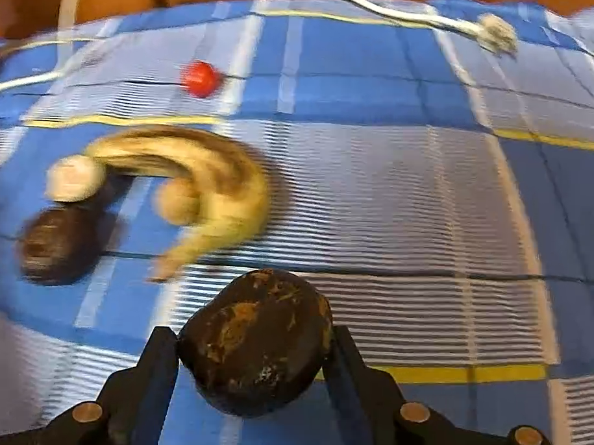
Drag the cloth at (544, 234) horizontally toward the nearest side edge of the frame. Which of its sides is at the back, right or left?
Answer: Left.
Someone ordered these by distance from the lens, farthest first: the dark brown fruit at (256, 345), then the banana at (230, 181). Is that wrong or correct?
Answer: Wrong.
